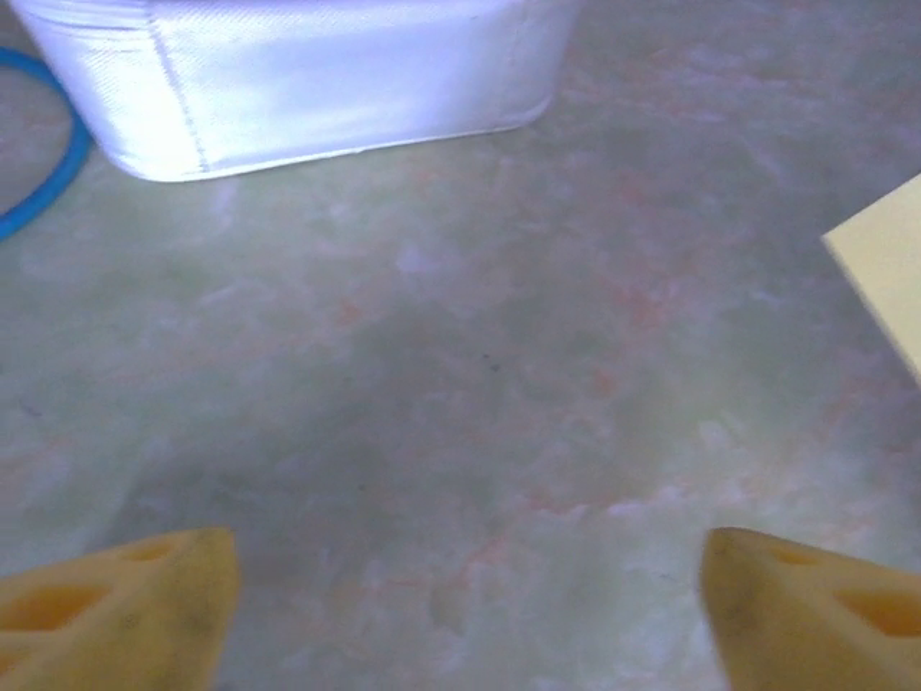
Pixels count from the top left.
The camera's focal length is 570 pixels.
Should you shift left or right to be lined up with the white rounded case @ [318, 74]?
Left

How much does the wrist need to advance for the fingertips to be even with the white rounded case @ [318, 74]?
0.206 m

